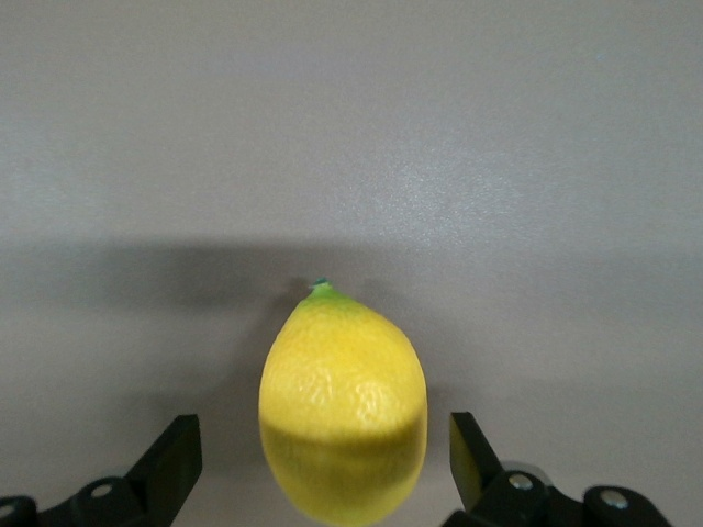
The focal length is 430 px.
Find: distance between gripper tips and the lemon at column 342, row 401.
3.7 cm.
